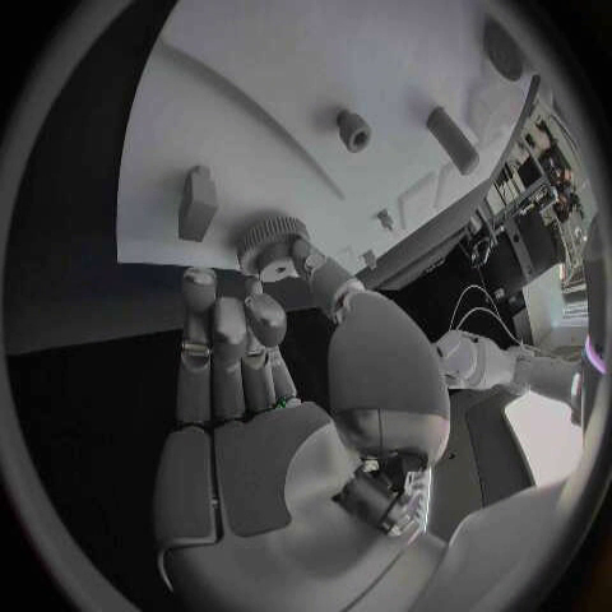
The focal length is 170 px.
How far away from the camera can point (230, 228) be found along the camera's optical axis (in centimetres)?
11.6

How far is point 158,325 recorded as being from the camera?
0.610 feet

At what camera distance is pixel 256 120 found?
0.204ft

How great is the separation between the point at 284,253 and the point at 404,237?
0.974ft

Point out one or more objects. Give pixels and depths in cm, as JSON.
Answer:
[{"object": "small round gear", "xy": [270, 239], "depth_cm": 11.4}, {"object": "short block", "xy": [196, 203], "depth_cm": 5.9}, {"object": "cylindrical peg", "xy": [352, 129], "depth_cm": 5.7}]

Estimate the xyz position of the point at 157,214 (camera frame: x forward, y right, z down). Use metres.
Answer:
(0.075, -0.084, -0.042)

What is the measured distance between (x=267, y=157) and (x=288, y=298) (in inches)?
10.03

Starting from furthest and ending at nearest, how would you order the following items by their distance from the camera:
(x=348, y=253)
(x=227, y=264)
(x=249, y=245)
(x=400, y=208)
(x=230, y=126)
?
(x=348, y=253)
(x=400, y=208)
(x=227, y=264)
(x=249, y=245)
(x=230, y=126)

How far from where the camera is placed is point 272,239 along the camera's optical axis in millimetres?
114

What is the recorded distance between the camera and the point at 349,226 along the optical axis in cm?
18.5

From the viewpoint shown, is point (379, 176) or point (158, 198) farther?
point (379, 176)

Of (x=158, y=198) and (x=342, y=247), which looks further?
(x=342, y=247)

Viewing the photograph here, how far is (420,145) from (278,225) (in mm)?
121

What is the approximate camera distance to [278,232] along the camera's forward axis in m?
0.112

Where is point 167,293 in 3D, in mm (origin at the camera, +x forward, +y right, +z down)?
(146, -137, -10)

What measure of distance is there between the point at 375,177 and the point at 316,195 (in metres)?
0.048

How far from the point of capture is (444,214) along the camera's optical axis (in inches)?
11.48

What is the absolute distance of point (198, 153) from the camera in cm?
6.2
